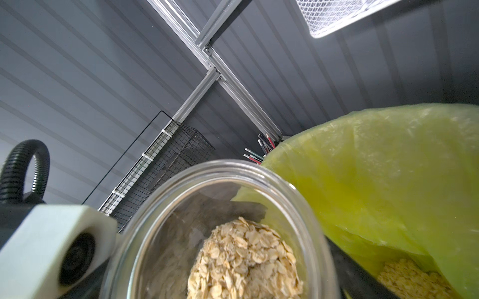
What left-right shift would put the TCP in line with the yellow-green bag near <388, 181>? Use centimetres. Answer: The lateral offset of the yellow-green bag near <388, 181> from the gripper fingertips is 15.8 cm to the right.
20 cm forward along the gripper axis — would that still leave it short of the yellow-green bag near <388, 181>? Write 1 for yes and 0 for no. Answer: 0
